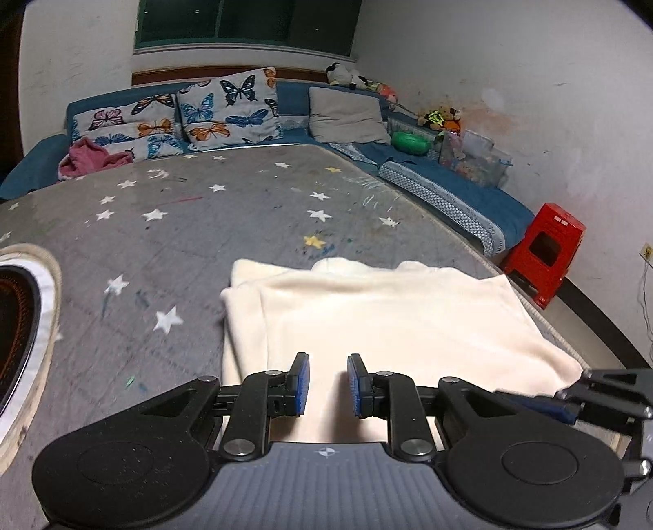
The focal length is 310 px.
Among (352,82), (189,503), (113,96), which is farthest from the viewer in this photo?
(352,82)

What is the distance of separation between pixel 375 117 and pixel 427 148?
0.485 m

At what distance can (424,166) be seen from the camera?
5.628 ft

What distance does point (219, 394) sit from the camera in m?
0.089

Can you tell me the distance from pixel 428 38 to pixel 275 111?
4.926ft

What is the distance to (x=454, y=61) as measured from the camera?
169.5 centimetres

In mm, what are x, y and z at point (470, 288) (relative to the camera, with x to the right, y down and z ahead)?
(130, 1, 256)

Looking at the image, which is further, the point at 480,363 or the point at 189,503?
the point at 480,363

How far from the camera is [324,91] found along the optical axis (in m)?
1.818

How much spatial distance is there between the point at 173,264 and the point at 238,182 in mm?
195

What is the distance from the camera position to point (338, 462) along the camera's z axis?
0.057 meters

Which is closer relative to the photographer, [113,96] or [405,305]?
[405,305]

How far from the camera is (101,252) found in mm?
243

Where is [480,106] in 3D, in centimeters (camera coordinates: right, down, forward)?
(110.0, -130.6, 170.1)

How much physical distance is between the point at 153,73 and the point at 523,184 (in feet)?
8.404

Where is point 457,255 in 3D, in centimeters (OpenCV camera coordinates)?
(15.8, -3.9, 34.8)

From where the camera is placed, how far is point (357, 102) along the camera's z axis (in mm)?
1946

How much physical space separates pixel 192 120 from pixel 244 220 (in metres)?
1.555

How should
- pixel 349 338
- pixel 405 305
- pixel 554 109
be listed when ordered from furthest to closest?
pixel 554 109, pixel 405 305, pixel 349 338

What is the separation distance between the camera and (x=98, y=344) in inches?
6.76

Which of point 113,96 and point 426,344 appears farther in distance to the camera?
point 113,96

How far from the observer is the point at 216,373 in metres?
0.181

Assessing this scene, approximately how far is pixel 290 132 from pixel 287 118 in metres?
0.106
